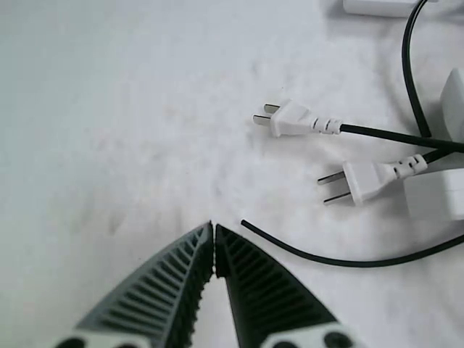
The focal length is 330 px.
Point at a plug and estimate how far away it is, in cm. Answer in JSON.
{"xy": [291, 119], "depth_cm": 16.9}
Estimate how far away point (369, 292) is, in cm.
15.0
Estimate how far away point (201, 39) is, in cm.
21.2
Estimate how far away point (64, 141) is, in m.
0.213
